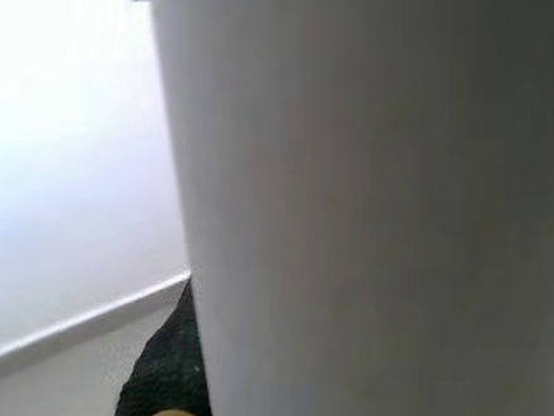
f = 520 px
What's the camera depth reading for the point at (445, 54)?
[a] 2.6cm [b] 16.4cm [c] 4.8cm [d] 8.8cm
c
What's the camera depth reading for the leg at pixel (404, 201)?
[a] 3.0cm [b] 8.9cm [c] 5.2cm
c
What's the camera depth reading for the point at (496, 281)?
[a] 8.5cm [b] 5.3cm [c] 3.3cm
b
